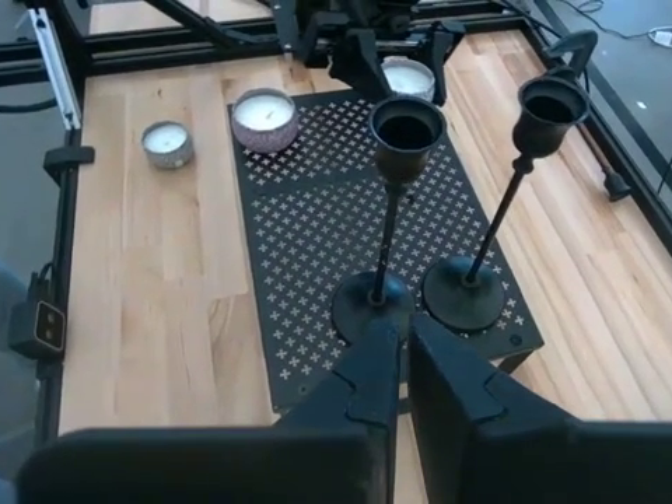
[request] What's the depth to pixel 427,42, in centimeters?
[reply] 47.2 centimeters
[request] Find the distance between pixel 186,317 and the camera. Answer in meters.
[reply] 0.509 meters
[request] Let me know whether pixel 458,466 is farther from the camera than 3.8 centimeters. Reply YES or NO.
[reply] YES
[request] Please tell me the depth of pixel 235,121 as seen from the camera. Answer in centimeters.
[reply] 42.8 centimeters
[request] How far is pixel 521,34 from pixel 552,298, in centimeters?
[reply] 51.9 centimeters
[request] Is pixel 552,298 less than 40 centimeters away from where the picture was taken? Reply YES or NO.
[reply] NO
